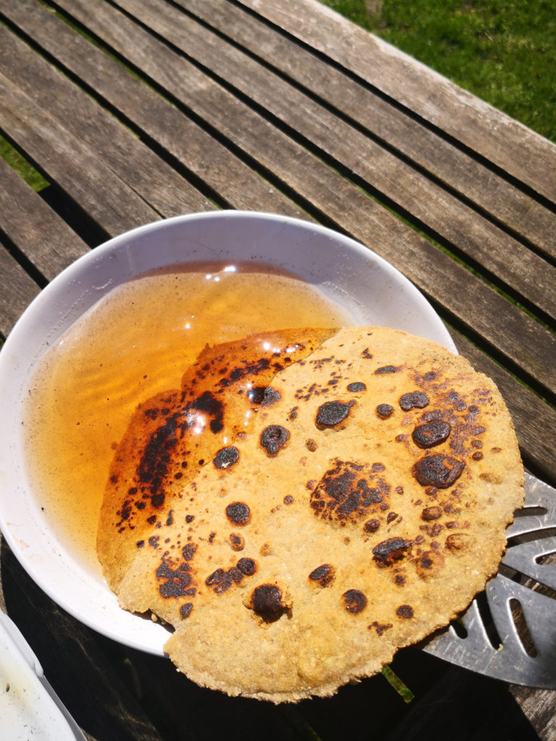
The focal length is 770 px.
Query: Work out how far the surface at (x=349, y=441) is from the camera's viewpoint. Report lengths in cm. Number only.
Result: 34.8
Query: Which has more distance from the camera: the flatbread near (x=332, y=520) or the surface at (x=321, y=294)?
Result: surface at (x=321, y=294)
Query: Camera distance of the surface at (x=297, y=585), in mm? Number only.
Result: 322
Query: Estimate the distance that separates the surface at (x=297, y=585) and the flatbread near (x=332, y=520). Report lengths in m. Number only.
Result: 0.031
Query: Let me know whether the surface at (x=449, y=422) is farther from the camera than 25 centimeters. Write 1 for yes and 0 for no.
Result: 1
